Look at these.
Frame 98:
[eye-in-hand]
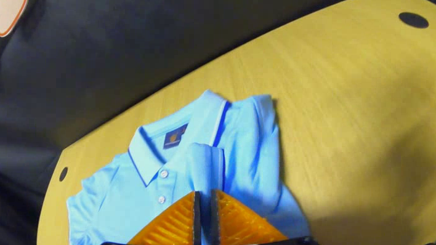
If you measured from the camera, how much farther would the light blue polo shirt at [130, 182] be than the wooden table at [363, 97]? Around 8.9 centimetres.
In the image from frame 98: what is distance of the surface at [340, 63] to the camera Around 19.2 centimetres.
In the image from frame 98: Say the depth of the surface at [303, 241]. Around 6.9 centimetres.
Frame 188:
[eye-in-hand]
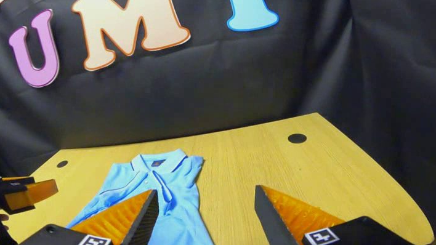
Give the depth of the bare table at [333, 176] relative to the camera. Around 36.0 centimetres.
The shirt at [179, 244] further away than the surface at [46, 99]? No.
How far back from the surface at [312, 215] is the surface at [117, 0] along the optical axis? Around 33.5 centimetres.
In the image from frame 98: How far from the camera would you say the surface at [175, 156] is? Around 23.5 centimetres.
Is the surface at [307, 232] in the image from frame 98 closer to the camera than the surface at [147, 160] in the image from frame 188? Yes.
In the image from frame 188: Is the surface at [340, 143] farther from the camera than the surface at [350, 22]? No.
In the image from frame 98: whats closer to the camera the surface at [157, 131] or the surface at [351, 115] The surface at [351, 115].
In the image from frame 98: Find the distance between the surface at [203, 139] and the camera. Around 23.2 centimetres.
